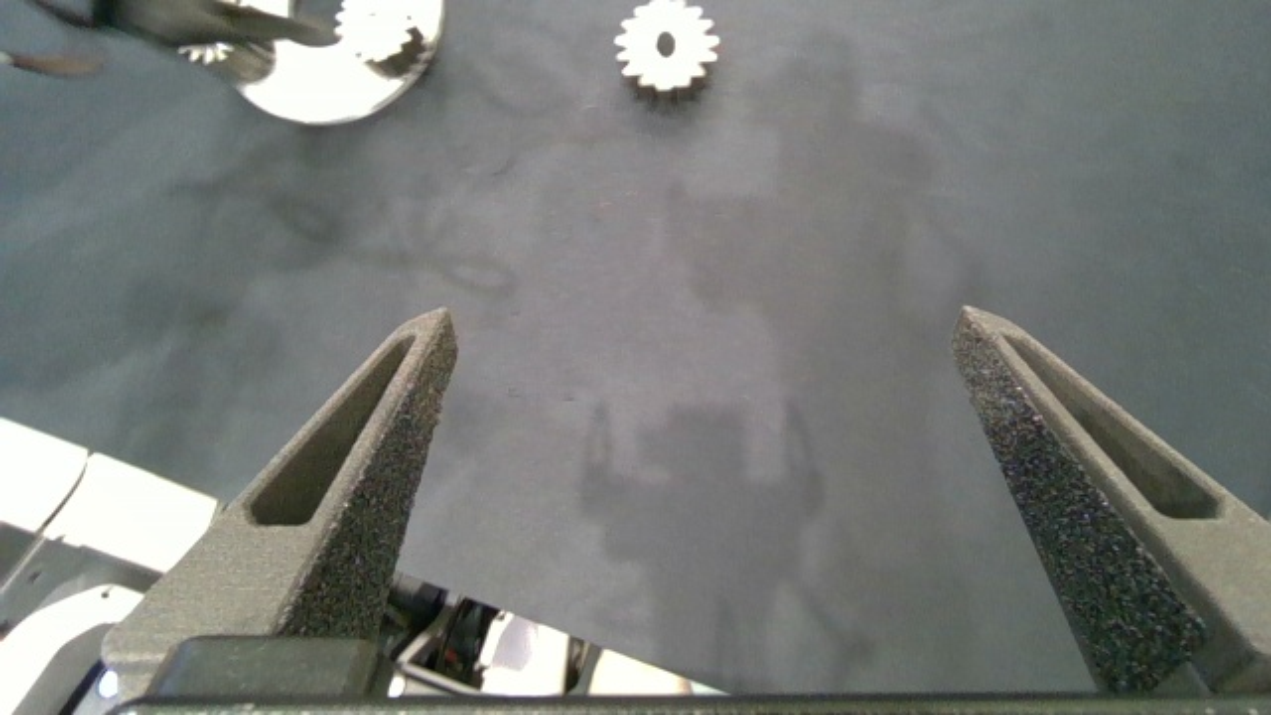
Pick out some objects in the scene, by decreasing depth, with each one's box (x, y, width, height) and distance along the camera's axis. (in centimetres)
- white plastic gear: [179, 42, 55, 24]; 35.1 cm
- white plastic gear: [616, 0, 105, 93]; 33.7 cm

